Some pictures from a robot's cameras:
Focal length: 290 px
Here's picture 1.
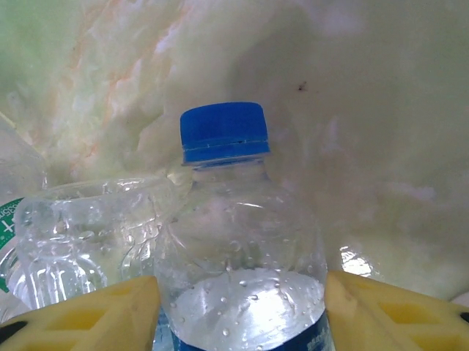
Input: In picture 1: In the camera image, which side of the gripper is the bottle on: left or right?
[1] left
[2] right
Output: 1
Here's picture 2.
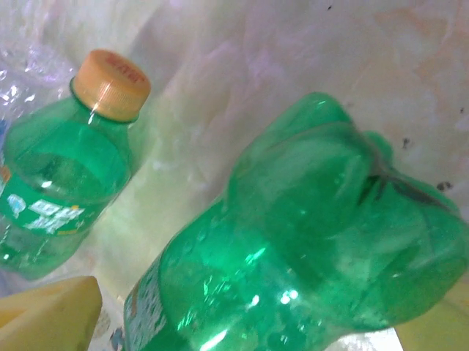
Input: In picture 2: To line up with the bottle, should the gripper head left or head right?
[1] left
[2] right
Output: 1
